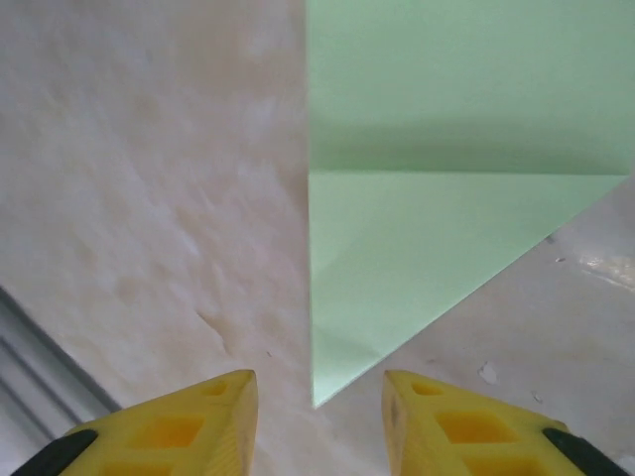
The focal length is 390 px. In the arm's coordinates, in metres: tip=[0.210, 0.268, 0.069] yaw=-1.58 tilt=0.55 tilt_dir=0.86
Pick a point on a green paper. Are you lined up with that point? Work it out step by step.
Green paper: at (472, 123)
Spot straight below the gripper: (387, 319)
Offset right in the picture ≈ 0.028 m
Offset up in the picture ≈ 0.070 m
Picture right, in the arm's axes = (cos(yaw), sin(yaw)) = (cos(-1.58), sin(-1.58)) = (-0.009, -1.000)
Picture up, in the arm's axes = (-sin(yaw), cos(yaw)) = (1.000, -0.009)
Move = offset right × picture right + offset up × picture up = 0.028 × (-0.009, -1.000) + 0.070 × (1.000, -0.009) = (0.070, -0.029) m
New position = tip + move = (0.210, 0.268) + (0.070, -0.029) = (0.280, 0.239) m
Length of the move = √(0.070² + (-0.029)²) = 0.076 m
Lined up (within 0.02 m)? 0.076 ≥ 0.02, so no
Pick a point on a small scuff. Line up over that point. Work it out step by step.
Small scuff: at (488, 374)
Spot straight below the gripper: (387, 319)
Offset right in the picture ≈ 0.036 m
Offset up in the picture ≈ -0.016 m
Picture right, in the arm's axes = (cos(yaw), sin(yaw)) = (cos(-1.58), sin(-1.58)) = (-0.009, -1.000)
Picture up, in the arm's axes = (-sin(yaw), cos(yaw)) = (1.000, -0.009)
Move = offset right × picture right + offset up × picture up = 0.036 × (-0.009, -1.000) + (-0.016) × (1.000, -0.009) = (-0.016, -0.036) m
New position = tip + move = (0.210, 0.268) + (-0.016, -0.036) = (0.194, 0.232) m
Length of the move = √((-0.016)² + (-0.036)²) = 0.039 m
Already lined up (within 0.02 m)? 0.039 ≥ 0.02, so no
